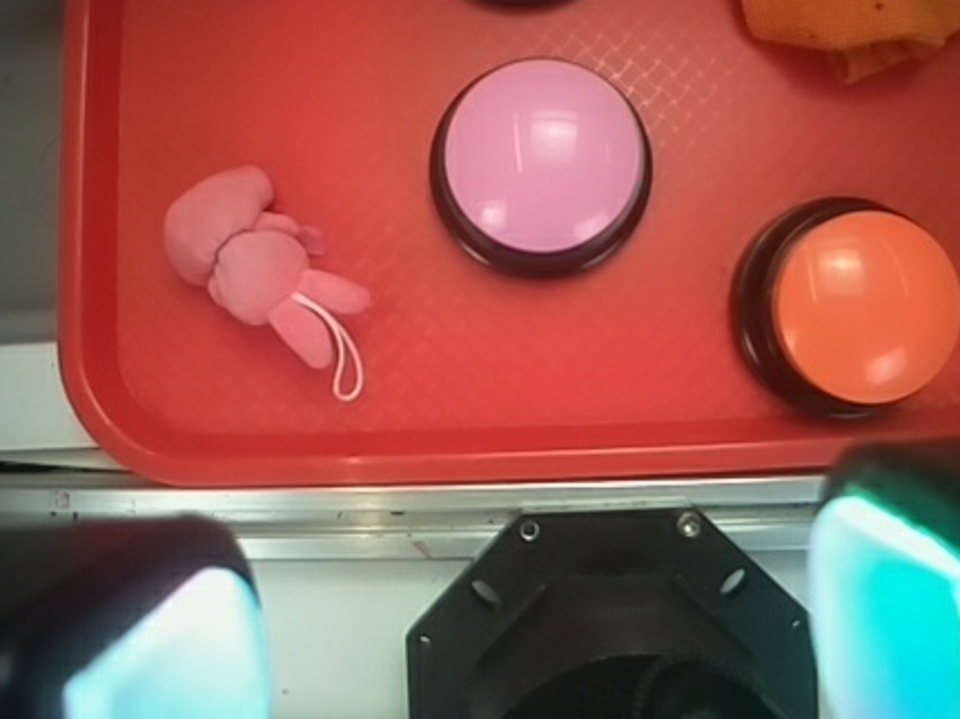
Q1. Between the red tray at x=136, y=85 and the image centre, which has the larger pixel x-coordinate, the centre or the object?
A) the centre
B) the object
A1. A

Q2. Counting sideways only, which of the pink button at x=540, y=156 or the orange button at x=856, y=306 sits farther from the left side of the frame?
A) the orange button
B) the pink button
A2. A

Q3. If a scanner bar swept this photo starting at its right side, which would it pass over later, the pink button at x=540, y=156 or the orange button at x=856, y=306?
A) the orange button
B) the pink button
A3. B

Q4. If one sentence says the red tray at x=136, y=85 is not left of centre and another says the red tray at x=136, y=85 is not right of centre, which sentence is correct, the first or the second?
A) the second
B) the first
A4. A

